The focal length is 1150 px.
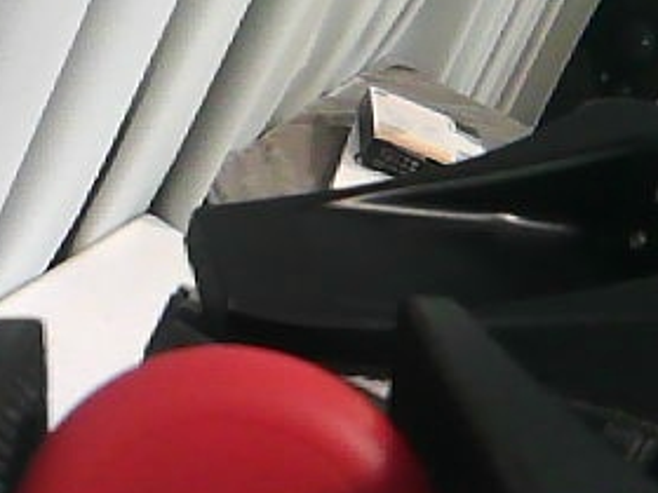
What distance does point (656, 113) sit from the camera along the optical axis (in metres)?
0.179

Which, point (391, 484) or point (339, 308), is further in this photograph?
point (339, 308)

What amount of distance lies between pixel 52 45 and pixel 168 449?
531 mm

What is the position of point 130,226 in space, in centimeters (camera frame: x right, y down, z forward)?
(-16.2, -1.6, 94.1)

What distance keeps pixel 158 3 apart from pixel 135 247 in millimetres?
271

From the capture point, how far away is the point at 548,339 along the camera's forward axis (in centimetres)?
15.1

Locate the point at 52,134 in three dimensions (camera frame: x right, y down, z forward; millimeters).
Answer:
(-173, -69, 710)

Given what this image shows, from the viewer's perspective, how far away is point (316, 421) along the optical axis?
0.097 metres

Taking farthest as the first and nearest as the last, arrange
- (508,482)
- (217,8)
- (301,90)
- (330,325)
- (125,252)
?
(301,90), (125,252), (217,8), (330,325), (508,482)

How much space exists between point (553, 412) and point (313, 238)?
54mm

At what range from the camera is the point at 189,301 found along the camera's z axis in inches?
5.64

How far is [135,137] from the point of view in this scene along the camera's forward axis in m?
0.849

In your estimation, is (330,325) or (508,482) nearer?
(508,482)

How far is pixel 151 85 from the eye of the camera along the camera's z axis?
2.732 ft

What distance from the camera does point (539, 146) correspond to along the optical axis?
168mm

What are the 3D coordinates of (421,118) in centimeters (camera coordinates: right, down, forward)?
(10.6, -14.6, 132.1)

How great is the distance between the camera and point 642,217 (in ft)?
0.565

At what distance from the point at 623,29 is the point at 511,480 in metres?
0.168

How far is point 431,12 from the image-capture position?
1609 millimetres

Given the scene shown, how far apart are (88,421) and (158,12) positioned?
63.7 centimetres

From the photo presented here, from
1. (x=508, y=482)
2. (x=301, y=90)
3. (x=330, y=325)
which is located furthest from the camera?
(x=301, y=90)

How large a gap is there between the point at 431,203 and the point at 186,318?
0.037 metres

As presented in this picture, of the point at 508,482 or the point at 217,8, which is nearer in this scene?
the point at 508,482
